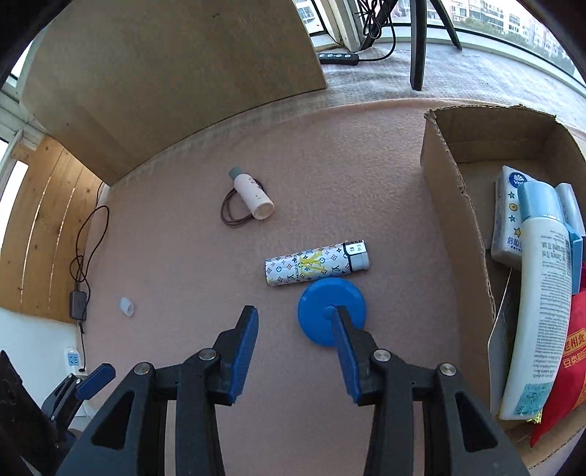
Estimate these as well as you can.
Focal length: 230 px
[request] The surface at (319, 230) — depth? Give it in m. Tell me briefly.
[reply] The surface at (319, 230) sits 0.182 metres from the camera.
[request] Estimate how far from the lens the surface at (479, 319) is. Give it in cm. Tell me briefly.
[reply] The z-distance from the camera to the surface at (479, 319) is 8.7 centimetres.
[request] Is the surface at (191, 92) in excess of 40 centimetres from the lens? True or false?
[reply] false
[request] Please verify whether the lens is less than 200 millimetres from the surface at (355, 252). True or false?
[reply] true
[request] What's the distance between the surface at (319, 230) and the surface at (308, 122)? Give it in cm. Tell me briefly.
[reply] The surface at (308, 122) lies at a distance from the surface at (319, 230) of about 12.9 centimetres.
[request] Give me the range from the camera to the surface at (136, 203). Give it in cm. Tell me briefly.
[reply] From the lens, the surface at (136, 203) is about 31.8 centimetres away.
